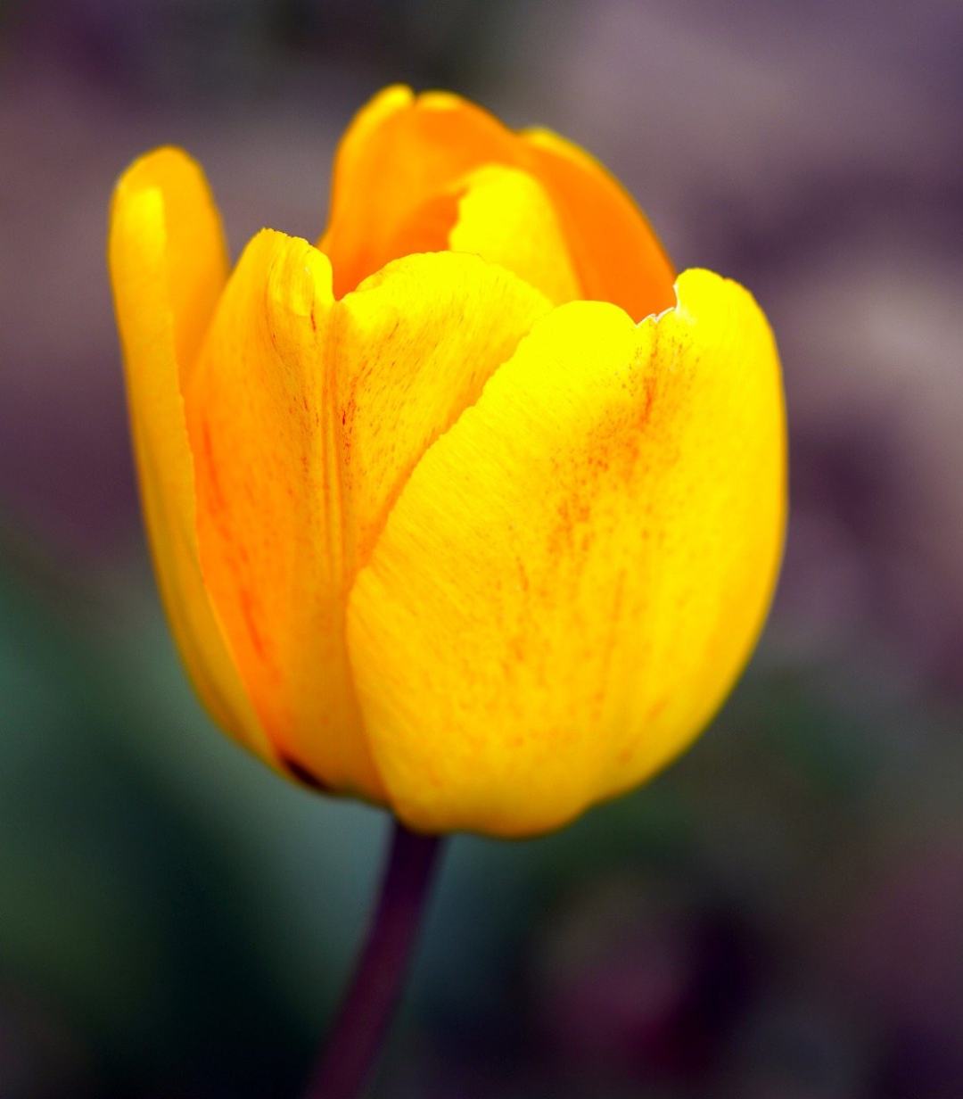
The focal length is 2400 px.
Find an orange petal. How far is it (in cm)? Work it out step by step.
Pixel: (280, 507)
Opposite edges: (254, 238), (319, 780)
Size in pixels = √((319 − 254)² + (780 − 238)²) = 546 px
Real size ≈ 4.2 cm
Distance = focal length × real size / size in pixels = 2400 × 4.2 / 546 = 18.5 cm
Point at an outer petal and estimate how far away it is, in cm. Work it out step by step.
Pixel: (157, 364)
Opposite edges: (152, 152), (232, 733)
Size in pixels = √((232 − 152)² + (733 − 152)²) = 586 px
Real size ≈ 4.6 cm
Distance = focal length × real size / size in pixels = 2400 × 4.6 / 586 = 18.8 cm
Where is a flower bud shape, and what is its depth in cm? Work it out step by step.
Pixel: (449, 472)
Opposite edges: (180, 152), (641, 780)
Size in pixels = √((641 − 180)² + (780 − 152)²) = 779 px
Real size ≈ 5.9 cm
Distance = focal length × real size / size in pixels = 2400 × 5.9 / 779 = 18.2 cm
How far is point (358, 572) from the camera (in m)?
0.181
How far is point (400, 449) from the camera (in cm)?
17.8
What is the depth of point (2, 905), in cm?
25.6
